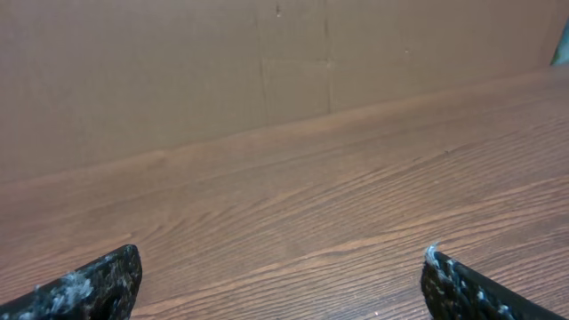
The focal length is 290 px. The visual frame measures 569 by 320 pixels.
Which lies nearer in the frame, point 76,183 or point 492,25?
point 76,183

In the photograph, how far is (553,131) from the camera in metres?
0.49

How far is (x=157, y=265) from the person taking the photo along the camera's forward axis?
323 mm

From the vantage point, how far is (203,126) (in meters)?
0.60

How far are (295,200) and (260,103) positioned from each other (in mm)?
288

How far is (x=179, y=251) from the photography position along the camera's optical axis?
33.8 centimetres

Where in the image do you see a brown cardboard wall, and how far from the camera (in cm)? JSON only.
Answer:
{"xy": [266, 72], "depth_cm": 59.4}

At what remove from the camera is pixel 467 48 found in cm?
70.8

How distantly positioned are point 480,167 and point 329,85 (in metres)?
0.34

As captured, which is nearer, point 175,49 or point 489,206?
point 489,206

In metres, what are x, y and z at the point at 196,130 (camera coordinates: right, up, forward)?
(-0.186, 0.063, 0.602)

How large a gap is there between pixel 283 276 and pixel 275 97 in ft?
1.36

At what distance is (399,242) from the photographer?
0.32 m

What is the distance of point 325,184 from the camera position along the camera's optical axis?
424 mm

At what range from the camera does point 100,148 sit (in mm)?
563

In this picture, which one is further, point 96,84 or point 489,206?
point 96,84

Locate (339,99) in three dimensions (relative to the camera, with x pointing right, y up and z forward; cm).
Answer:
(12.4, 14.2, 66.7)

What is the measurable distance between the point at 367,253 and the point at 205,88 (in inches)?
17.14
